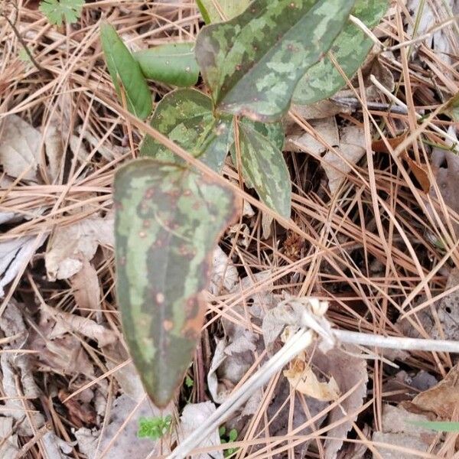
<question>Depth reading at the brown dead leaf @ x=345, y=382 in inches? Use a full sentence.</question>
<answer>The brown dead leaf @ x=345, y=382 lies at roughly 11.6 inches from the camera.</answer>
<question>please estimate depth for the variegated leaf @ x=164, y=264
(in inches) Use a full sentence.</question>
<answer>Looking through the camera, the variegated leaf @ x=164, y=264 is about 8.7 inches away.</answer>
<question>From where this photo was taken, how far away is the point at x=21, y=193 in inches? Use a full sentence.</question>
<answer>In this image, the depth of the point at x=21, y=193 is roughly 12.6 inches.</answer>
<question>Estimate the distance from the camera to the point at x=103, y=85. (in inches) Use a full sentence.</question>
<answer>From where the picture was taken, the point at x=103, y=85 is about 12.8 inches away.</answer>
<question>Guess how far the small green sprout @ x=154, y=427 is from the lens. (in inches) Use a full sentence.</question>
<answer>In camera coordinates, the small green sprout @ x=154, y=427 has a depth of 11.6 inches.</answer>
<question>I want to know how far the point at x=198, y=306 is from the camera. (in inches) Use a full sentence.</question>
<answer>From where the picture was taken, the point at x=198, y=306 is about 8.5 inches away.</answer>
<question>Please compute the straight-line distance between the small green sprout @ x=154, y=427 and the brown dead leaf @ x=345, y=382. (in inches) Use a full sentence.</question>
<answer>The distance of the small green sprout @ x=154, y=427 from the brown dead leaf @ x=345, y=382 is about 2.8 inches.</answer>
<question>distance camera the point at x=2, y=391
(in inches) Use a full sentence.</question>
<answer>Seen from the camera, the point at x=2, y=391 lies at a depth of 12.3 inches.</answer>
